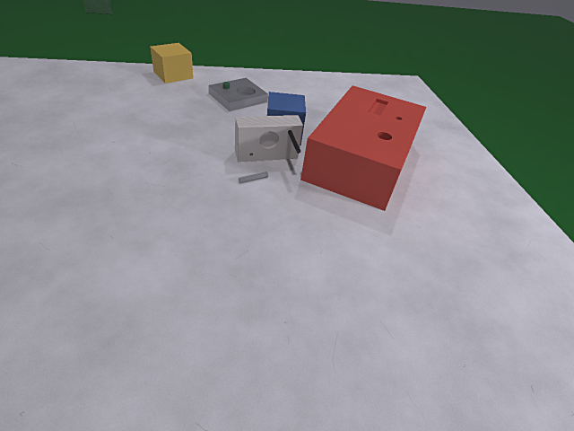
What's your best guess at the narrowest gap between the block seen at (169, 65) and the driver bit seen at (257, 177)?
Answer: about 10.2 inches
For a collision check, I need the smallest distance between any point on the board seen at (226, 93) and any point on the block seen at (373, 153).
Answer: about 4.6 inches
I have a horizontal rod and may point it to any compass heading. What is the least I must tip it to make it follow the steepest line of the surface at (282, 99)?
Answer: about 0°
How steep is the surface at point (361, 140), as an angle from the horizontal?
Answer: about 0°
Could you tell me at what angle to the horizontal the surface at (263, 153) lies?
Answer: about 90°
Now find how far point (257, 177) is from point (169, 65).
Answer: about 10.5 inches
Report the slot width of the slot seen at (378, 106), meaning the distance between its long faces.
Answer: about 0.6 inches
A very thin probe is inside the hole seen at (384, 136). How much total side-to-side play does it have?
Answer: about 0.6 inches
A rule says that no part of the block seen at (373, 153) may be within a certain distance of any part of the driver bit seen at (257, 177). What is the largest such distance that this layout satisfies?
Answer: about 1.5 inches
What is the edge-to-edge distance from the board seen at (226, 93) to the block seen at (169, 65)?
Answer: about 2.2 inches
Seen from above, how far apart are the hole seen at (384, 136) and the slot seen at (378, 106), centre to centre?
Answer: about 2.7 inches
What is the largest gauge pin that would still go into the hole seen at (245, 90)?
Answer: about 1.1 inches
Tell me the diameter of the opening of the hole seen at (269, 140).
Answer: about 0.9 inches
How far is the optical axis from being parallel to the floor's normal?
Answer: about 47°
